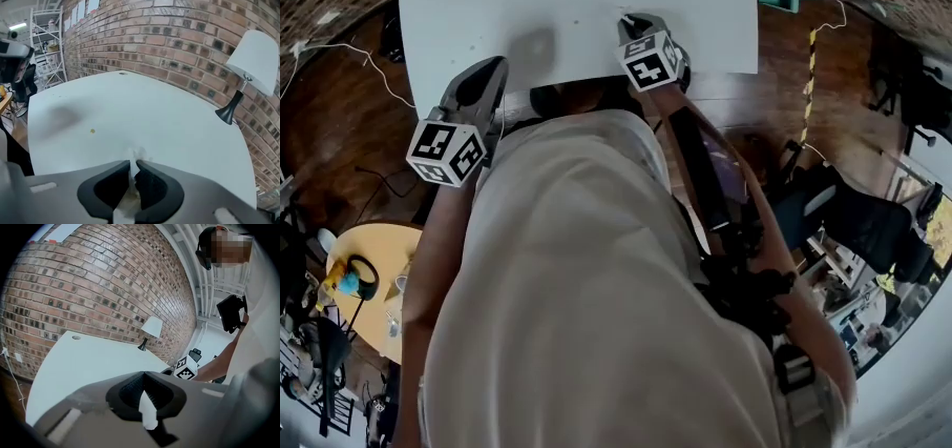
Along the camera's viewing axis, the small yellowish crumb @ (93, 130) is 0.140 m out.
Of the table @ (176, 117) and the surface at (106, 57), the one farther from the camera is the surface at (106, 57).
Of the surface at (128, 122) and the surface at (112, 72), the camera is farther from the surface at (112, 72).
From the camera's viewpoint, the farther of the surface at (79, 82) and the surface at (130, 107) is the surface at (79, 82).
